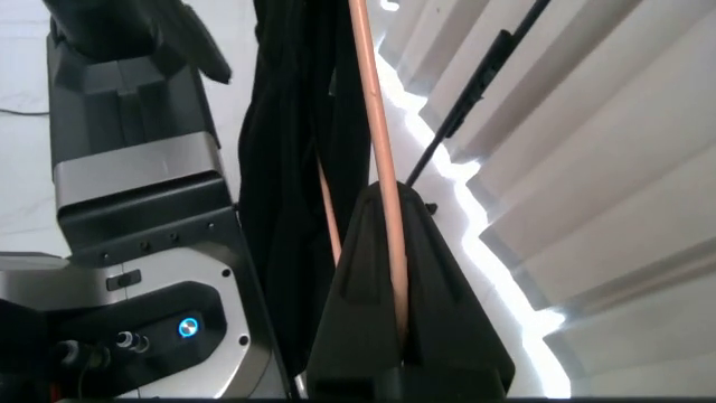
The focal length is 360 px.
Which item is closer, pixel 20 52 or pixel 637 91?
pixel 637 91

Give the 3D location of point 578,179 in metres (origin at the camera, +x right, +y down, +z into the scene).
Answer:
(0.618, -0.059, 0.994)

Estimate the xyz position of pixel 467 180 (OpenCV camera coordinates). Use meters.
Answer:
(0.437, -0.080, 1.416)

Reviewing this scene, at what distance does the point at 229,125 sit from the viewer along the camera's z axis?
4.211 ft

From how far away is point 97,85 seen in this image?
14.96 inches

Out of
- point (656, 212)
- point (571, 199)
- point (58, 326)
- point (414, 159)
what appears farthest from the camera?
point (414, 159)

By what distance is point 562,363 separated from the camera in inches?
42.96

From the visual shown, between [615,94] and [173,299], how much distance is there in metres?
1.05

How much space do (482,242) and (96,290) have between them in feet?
3.93

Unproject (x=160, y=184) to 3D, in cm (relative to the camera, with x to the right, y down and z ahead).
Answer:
(-18.4, -1.6, 34.2)

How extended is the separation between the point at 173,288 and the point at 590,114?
1.06m

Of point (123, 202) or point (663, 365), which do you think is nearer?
point (123, 202)

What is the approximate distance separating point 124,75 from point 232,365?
12.59 inches

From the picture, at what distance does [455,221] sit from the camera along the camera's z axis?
131.8 cm

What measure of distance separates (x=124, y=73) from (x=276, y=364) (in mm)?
339

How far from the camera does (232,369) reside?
0.28 m

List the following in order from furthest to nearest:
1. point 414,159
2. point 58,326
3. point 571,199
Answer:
point 414,159 → point 571,199 → point 58,326

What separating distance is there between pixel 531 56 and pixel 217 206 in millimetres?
1089

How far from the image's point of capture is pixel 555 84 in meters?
1.05

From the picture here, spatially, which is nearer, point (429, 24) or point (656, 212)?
point (656, 212)

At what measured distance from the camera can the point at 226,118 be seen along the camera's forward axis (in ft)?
4.25

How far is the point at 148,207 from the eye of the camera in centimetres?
33.7

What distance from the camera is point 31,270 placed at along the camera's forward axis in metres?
0.28
